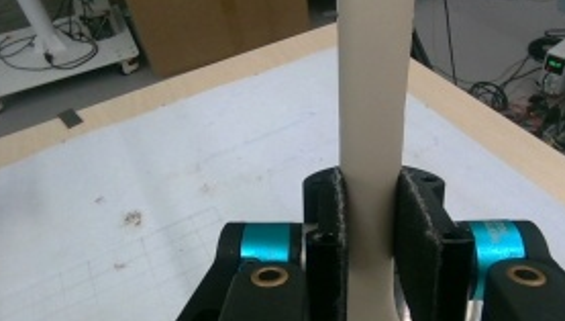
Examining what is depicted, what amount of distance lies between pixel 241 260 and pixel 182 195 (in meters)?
0.380

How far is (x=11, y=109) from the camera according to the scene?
199.7 cm

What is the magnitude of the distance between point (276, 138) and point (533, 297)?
442 mm

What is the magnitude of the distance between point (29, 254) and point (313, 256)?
425 millimetres

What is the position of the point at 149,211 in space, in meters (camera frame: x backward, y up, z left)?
(-0.440, -0.050, 0.127)

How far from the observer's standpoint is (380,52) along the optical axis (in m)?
0.090

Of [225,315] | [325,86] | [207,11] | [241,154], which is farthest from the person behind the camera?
[207,11]

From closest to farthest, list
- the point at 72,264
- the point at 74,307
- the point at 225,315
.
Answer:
the point at 225,315
the point at 74,307
the point at 72,264

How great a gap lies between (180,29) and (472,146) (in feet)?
5.928

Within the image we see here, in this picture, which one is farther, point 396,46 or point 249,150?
point 249,150

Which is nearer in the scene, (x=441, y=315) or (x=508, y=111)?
(x=441, y=315)

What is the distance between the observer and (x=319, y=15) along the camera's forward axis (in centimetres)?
231.5

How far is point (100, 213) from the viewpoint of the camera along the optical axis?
0.450 m

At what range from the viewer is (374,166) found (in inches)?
3.85

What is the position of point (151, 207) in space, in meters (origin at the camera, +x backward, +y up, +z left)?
(-0.445, -0.047, 0.127)

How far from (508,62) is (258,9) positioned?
1.122 meters

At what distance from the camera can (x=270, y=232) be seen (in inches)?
3.40

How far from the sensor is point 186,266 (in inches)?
14.96

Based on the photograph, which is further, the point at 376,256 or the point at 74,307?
the point at 74,307

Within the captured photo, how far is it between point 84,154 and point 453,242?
1.721ft

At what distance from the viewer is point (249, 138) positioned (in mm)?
505

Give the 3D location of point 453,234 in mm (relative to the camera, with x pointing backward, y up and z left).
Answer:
(-74, -13, -30)

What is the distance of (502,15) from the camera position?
201.8 centimetres
